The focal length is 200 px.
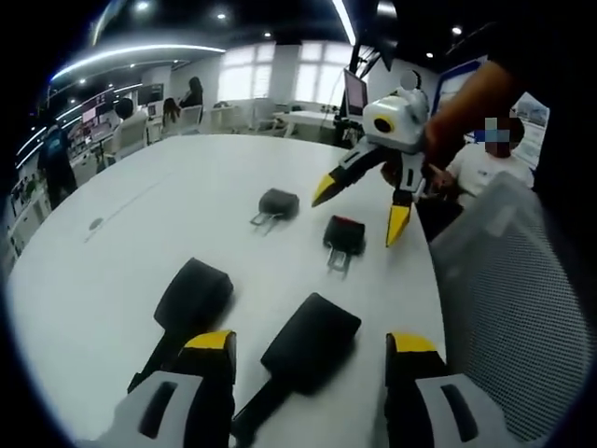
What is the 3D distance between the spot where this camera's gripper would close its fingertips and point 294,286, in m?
0.092

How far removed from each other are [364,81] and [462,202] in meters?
0.798

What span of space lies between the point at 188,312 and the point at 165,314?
2.5 cm

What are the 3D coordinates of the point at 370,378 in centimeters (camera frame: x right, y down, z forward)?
(5.5, 12.1, 13.4)

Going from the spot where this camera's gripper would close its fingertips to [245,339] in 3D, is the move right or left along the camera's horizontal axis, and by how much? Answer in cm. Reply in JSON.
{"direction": "left", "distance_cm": 5.7}

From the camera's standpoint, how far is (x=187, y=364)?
0.064 metres

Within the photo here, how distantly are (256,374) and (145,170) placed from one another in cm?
62.7

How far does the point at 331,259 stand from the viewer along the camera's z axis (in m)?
0.242

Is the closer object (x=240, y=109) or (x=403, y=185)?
(x=403, y=185)

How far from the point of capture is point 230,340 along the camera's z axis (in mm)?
95

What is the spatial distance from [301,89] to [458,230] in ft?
15.315

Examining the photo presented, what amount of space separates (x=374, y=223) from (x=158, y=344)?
0.341 metres

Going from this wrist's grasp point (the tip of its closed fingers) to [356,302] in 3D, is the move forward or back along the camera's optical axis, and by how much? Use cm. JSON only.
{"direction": "forward", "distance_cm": 8.1}

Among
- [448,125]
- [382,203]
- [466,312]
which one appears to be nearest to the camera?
[466,312]

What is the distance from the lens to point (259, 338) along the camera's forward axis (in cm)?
15.5

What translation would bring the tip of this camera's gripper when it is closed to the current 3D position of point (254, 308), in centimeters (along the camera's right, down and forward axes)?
(-5.5, 0.9, 6.2)

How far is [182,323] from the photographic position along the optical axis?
128mm

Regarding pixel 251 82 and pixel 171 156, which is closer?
pixel 171 156

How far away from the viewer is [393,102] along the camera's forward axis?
17.8 cm

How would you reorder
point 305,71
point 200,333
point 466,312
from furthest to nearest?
point 305,71
point 466,312
point 200,333

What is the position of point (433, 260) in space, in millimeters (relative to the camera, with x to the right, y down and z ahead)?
(202, 35, 268)

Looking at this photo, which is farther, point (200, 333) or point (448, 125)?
point (448, 125)

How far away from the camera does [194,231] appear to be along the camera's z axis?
0.820 feet

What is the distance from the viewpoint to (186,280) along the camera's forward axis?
15.5cm

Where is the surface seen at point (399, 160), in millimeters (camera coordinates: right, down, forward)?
(128, -109, 236)

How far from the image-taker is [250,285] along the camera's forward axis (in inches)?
7.81

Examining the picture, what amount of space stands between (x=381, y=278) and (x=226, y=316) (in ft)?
0.594
